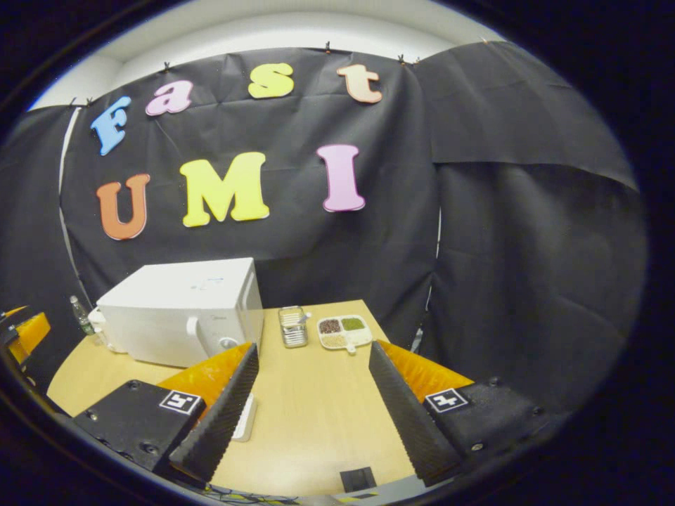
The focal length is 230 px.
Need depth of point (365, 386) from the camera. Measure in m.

Depth: 0.457 m.

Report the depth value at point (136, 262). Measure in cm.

Around 70.2 cm.

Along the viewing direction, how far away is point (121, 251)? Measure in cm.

Estimated at 65.7 cm.

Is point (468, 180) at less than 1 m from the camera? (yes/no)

Yes.

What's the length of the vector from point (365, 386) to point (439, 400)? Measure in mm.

Straight line: 495 mm.

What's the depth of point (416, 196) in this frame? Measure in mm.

About 919 mm.

